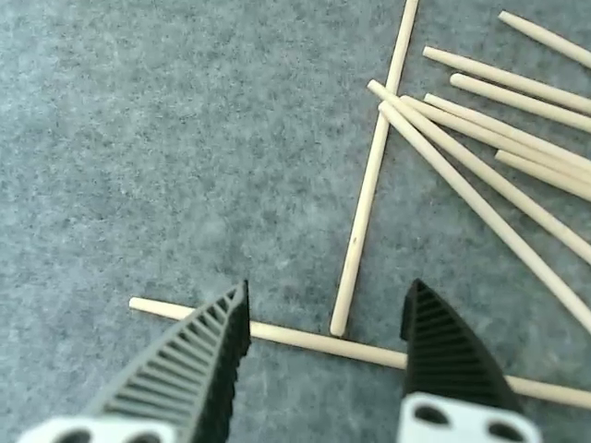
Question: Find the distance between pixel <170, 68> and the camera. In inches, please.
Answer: 8.2 inches

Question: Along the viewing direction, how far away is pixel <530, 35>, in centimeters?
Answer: 19.9 centimeters

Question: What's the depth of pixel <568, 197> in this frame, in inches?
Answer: 7.0 inches

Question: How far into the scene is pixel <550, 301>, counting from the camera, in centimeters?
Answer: 16.7 centimeters

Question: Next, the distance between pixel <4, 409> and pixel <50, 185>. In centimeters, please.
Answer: 9.7 centimeters

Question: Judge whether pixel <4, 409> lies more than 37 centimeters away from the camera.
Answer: No

